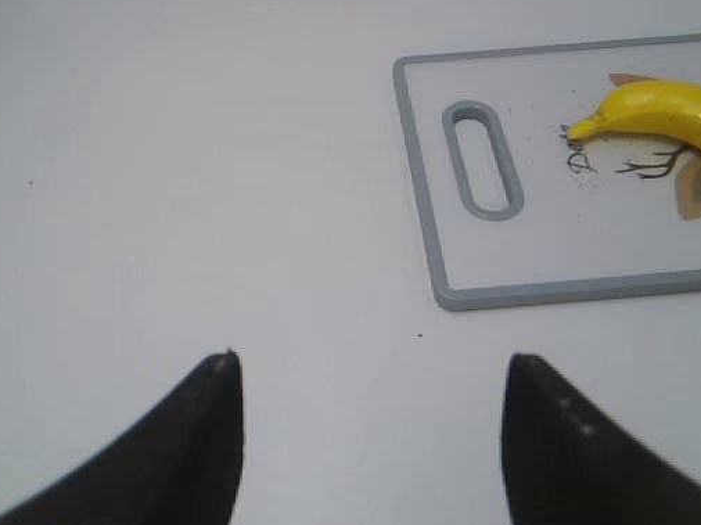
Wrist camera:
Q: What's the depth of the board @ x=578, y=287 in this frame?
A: 39.2 centimetres.
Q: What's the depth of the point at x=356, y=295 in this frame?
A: 40.1 centimetres.
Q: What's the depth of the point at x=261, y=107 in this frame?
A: 50.1 centimetres.
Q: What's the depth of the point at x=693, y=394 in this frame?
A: 35.9 centimetres.
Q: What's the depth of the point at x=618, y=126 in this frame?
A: 45.0 centimetres.
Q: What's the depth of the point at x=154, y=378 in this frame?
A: 37.4 centimetres.
